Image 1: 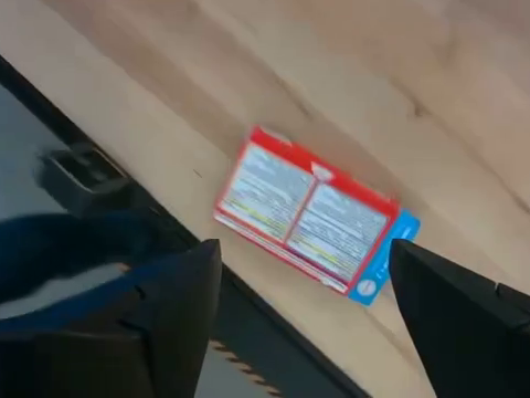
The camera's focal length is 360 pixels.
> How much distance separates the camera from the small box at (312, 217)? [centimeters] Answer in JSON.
{"estimate_cm": 24.7}
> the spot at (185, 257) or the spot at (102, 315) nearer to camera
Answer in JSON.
{"estimate": "spot at (102, 315)"}
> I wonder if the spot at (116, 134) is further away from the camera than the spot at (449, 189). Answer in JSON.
{"estimate": true}
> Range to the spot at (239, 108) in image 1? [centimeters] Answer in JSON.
{"estimate_cm": 26.7}
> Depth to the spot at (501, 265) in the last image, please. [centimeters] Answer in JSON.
{"estimate_cm": 23.6}
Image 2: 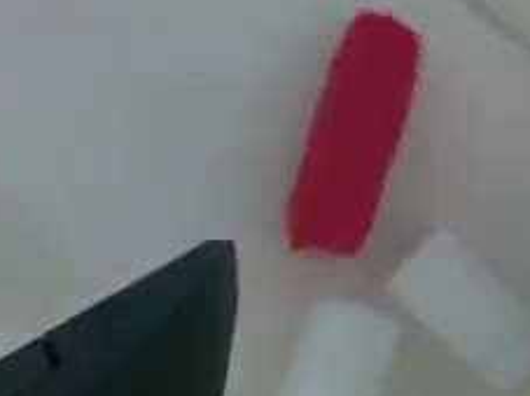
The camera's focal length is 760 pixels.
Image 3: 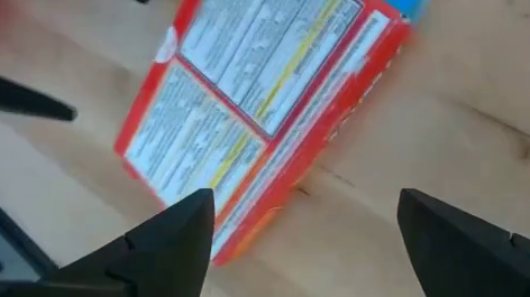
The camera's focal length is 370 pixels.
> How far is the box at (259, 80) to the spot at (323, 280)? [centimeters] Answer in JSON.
{"estimate_cm": 8.2}
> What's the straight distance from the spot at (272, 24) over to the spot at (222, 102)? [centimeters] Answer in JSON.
{"estimate_cm": 3.4}
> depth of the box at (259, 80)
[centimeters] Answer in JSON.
{"estimate_cm": 12.7}
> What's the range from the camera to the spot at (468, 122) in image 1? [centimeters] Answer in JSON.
{"estimate_cm": 22.5}
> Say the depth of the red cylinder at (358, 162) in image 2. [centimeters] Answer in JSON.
{"estimate_cm": 34.5}
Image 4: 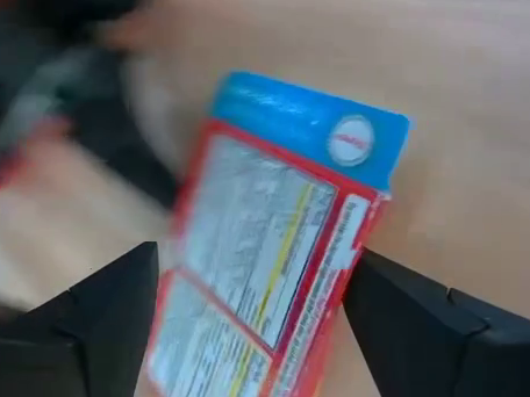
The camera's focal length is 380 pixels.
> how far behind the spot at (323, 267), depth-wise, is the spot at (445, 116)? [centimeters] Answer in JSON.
{"estimate_cm": 2.4}
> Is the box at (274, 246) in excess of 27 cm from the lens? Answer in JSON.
{"estimate": false}
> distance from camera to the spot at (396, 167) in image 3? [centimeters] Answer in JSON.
{"estimate_cm": 12.4}
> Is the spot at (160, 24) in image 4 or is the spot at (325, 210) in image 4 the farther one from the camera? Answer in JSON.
{"estimate": "spot at (160, 24) in image 4"}
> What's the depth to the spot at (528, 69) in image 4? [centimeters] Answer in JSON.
{"estimate_cm": 11.7}
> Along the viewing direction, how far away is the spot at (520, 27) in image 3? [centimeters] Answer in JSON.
{"estimate_cm": 10.2}
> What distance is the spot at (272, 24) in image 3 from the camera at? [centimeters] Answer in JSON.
{"estimate_cm": 12.3}
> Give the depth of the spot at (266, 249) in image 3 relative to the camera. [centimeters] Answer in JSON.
{"estimate_cm": 15.6}
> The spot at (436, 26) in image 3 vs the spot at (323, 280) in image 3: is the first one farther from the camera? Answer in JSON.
{"estimate": false}
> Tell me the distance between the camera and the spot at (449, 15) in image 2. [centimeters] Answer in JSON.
{"estimate_cm": 38.4}
